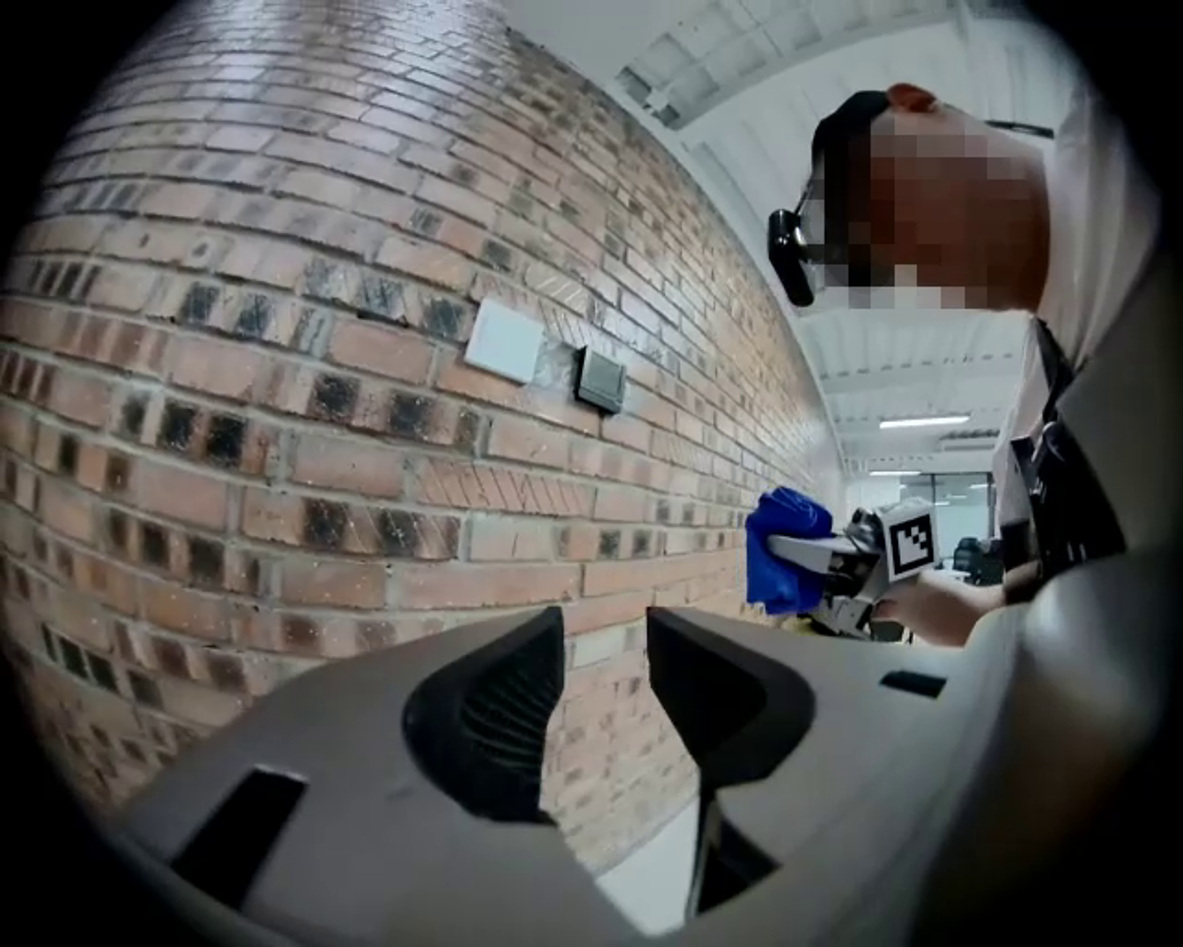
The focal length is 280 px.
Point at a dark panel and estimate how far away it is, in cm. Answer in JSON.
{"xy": [601, 376], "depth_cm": 41.8}
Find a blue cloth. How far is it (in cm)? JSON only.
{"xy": [788, 515], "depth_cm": 27.5}
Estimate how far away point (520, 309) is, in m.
0.343
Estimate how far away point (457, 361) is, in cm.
29.4
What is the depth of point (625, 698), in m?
0.473
